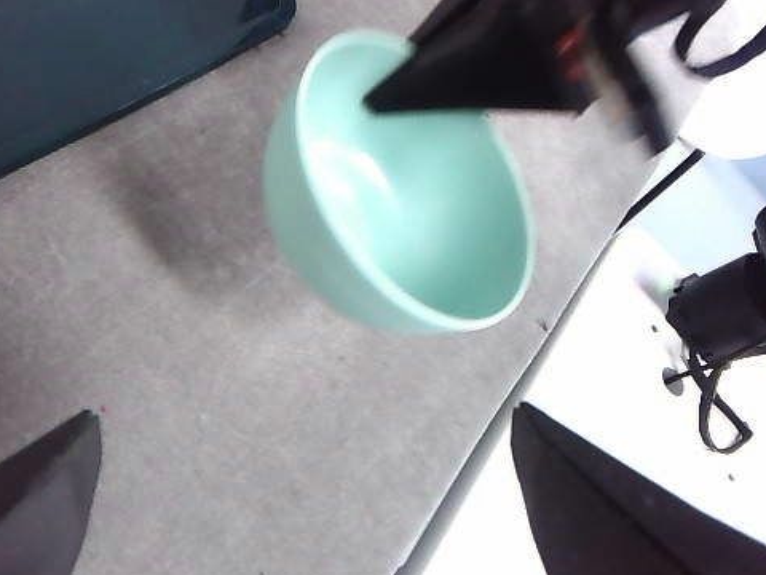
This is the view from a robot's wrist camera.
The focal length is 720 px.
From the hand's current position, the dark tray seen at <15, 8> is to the left.
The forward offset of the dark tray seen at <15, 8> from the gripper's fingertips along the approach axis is 28.3 cm.
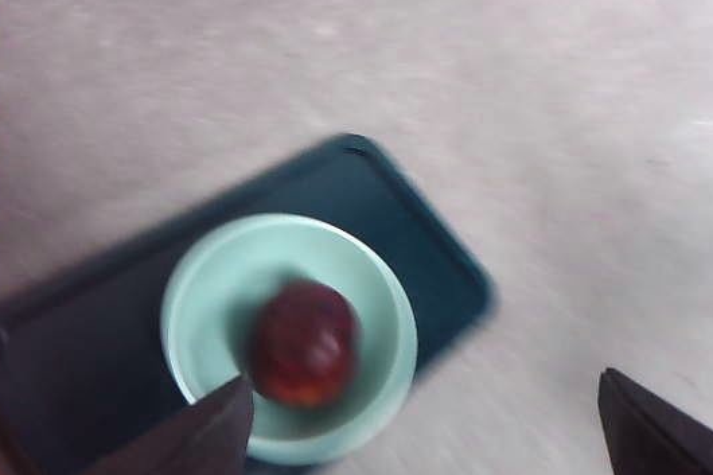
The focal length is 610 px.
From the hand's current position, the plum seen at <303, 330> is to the left.
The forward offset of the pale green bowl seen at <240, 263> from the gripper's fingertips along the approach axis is 21.0 cm.
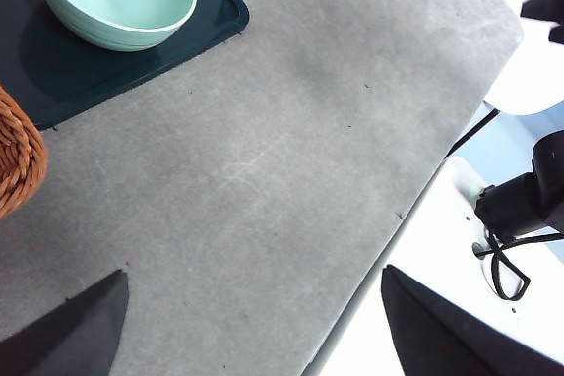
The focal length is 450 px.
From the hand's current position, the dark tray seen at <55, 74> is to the left.
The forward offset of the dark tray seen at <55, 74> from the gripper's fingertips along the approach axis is 23.7 cm.
